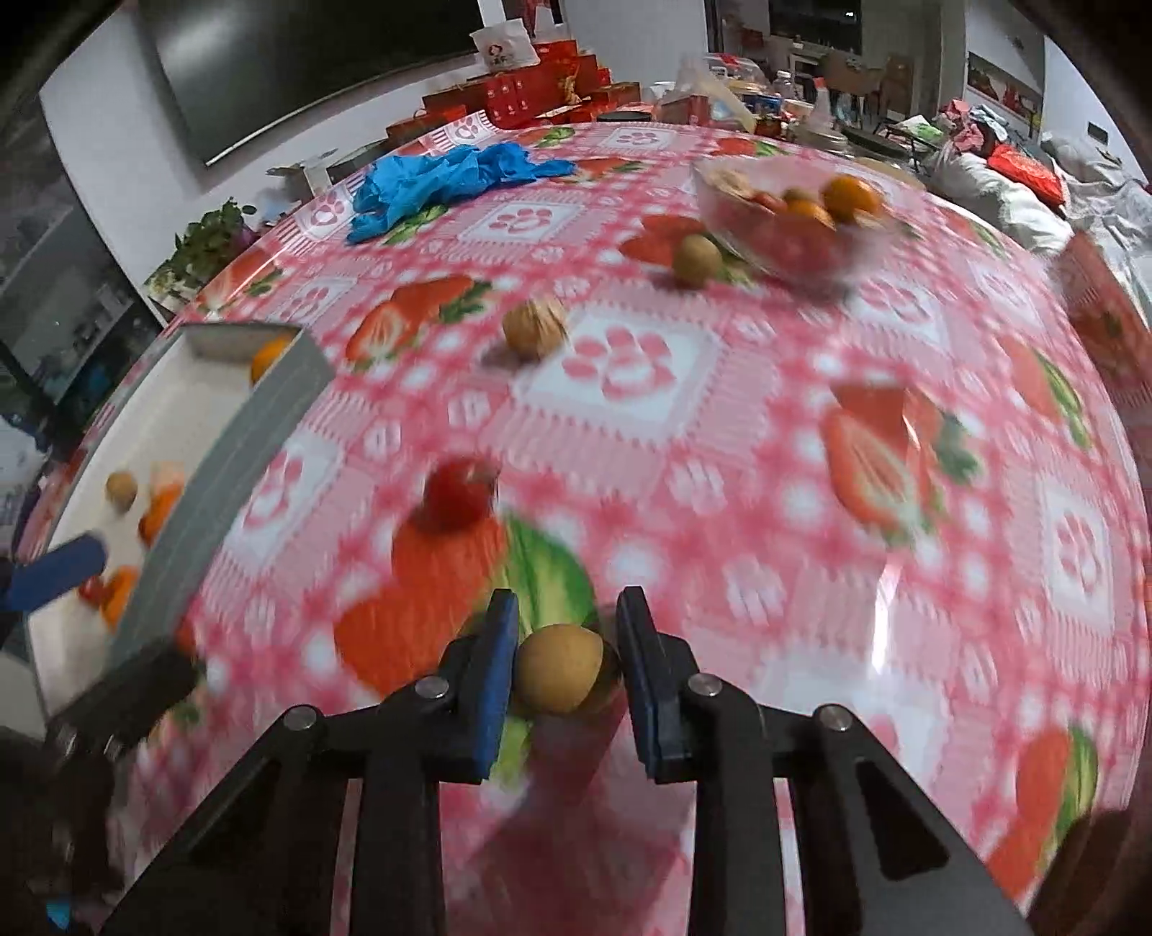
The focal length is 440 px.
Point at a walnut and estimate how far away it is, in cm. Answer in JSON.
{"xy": [536, 328], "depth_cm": 17.4}
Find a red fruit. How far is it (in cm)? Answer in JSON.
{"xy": [461, 494], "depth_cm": 14.2}
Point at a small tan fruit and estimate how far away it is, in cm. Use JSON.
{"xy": [558, 667], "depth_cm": 10.1}
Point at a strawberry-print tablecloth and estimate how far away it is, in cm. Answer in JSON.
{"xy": [720, 461], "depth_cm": 15.2}
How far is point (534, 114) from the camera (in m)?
1.601
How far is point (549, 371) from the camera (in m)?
0.187
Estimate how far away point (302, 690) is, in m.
0.127
